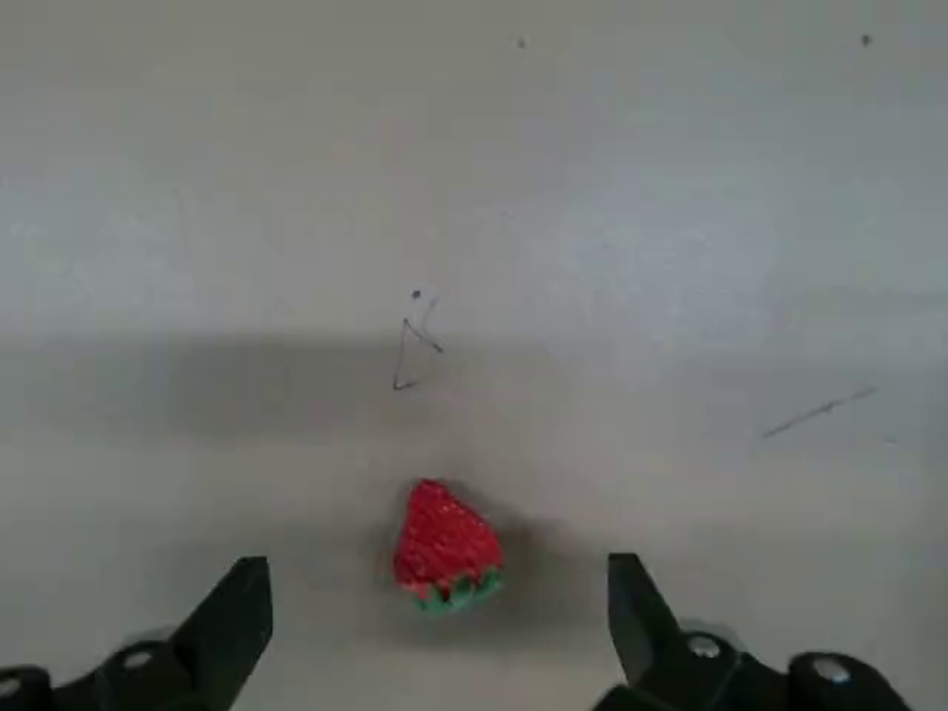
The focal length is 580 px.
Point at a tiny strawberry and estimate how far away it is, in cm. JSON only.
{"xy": [445, 547], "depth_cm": 16.2}
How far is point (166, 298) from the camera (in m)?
0.178
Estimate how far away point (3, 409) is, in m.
0.180
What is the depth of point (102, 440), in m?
0.181
